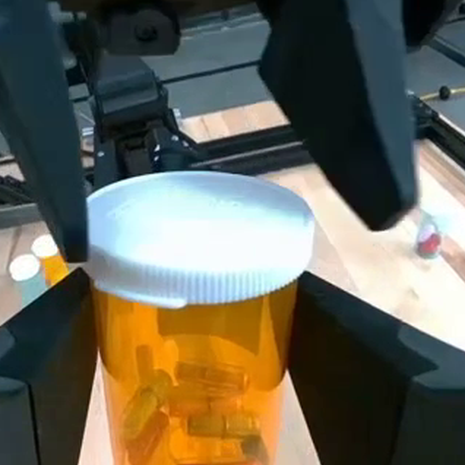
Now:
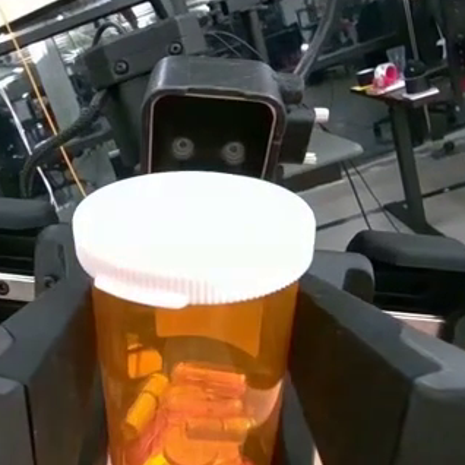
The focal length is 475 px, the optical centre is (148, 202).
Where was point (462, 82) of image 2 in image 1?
out of view
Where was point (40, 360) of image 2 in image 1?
on the gripper
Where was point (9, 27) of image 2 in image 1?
out of view
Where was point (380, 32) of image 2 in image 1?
out of view
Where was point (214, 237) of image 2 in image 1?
moved
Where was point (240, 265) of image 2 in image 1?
moved
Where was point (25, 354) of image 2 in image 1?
on the gripper
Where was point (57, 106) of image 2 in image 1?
out of view
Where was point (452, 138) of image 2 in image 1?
out of view
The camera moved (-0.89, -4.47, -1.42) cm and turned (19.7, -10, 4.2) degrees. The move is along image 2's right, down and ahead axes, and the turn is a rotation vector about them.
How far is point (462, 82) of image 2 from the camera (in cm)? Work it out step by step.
Same point in image 1: out of view, so can't triangulate
Depth ≈ 196.9 cm
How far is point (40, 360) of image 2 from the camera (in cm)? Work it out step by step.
Same point in image 1: it moves with the camera, so can't triangulate
Depth ≈ 6.4 cm
